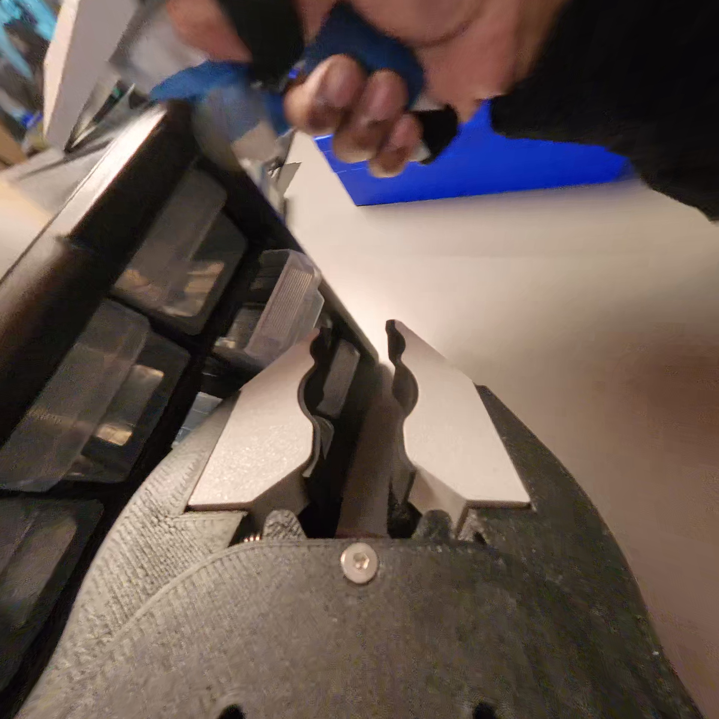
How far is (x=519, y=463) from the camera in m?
0.07

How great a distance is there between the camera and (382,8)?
110 mm

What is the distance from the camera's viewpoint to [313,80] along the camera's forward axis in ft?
0.43

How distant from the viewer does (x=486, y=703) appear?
38 millimetres

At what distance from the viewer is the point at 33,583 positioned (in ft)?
0.29

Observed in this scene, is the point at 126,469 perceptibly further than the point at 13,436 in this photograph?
Yes

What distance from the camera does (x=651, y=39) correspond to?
10.9 centimetres

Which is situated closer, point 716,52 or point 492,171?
point 716,52

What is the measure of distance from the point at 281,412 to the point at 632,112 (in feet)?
0.62

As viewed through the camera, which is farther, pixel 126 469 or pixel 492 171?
pixel 492 171

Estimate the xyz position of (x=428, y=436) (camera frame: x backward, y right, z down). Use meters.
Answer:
(-0.078, 0.018, 0.020)

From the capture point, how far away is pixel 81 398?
87mm

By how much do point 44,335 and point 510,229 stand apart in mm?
328

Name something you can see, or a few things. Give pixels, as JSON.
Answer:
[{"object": "clear drawer", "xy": [284, 307]}]

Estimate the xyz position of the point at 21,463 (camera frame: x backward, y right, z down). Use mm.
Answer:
(-77, -86, 27)

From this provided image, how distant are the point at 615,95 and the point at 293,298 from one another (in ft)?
0.52

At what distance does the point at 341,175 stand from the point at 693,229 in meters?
0.32

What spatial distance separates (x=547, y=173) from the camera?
27.6 cm
